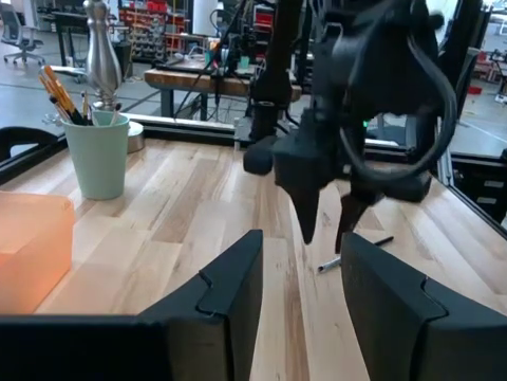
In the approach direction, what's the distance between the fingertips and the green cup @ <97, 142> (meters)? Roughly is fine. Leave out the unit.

0.33

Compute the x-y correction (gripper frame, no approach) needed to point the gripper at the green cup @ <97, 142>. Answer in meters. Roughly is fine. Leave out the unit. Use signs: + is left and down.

[0.24, 0.03]

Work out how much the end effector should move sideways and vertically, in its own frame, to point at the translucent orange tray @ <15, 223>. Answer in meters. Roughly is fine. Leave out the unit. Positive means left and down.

[0.27, 0.09]

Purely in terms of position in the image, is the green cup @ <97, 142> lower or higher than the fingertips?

higher

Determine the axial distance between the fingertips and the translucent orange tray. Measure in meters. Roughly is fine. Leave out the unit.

0.22

